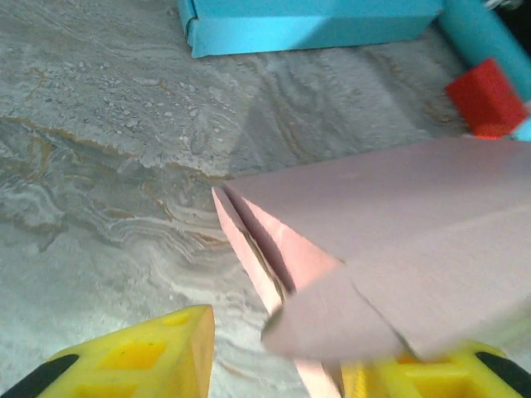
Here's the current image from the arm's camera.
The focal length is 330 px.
Tell me the sideways distance I'd have to cover to line up with the teal cylinder.
I'd say 7.1 inches to the right.
Please report the distance between the fingertips and the red block.
Approximately 10.5 inches.
With 11 inches more along my pointing direction, would I still be short of the teal cylinder? Yes or no?
No.
The teal cylinder: does the gripper go up or down in its camera picture to point straight at it?
Up, in the camera frame.
